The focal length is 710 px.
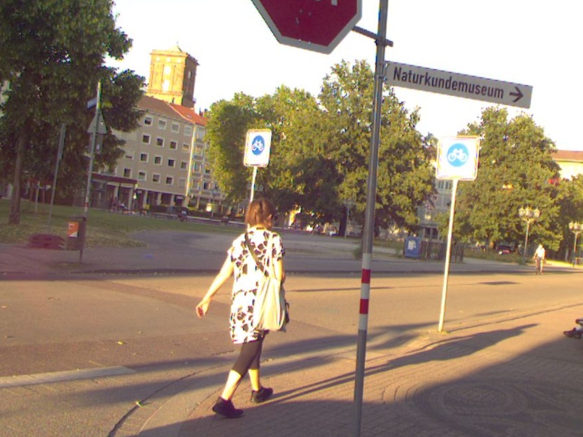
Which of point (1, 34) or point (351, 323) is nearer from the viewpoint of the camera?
point (351, 323)

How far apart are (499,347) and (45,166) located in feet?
53.8

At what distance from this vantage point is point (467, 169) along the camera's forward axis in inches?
432

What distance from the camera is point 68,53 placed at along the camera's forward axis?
20676 millimetres

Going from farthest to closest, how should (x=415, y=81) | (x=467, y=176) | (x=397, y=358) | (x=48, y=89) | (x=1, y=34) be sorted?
(x=48, y=89)
(x=1, y=34)
(x=467, y=176)
(x=397, y=358)
(x=415, y=81)

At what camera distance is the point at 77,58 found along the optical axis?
20250 mm

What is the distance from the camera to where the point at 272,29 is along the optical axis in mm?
3915

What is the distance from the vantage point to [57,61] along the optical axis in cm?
2206

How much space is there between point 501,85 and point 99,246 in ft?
57.7

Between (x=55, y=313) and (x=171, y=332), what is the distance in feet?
4.77

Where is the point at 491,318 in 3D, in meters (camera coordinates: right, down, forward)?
(4.07, 1.95, 14.12)

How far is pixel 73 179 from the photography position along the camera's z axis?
2219 cm

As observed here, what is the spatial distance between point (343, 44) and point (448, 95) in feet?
2.75

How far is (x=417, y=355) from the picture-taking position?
9126mm

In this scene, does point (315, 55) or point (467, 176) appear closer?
point (315, 55)

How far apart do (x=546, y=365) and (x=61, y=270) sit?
9975 mm

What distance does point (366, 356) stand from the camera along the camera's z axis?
8.75 metres

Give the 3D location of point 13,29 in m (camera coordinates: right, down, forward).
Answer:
(-8.01, -5.26, 21.43)

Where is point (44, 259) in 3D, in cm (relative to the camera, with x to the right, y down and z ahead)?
(-533, 87, 1589)

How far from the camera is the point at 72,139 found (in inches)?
798

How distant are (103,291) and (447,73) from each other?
8.47 metres

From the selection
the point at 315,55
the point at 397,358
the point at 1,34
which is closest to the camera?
the point at 315,55
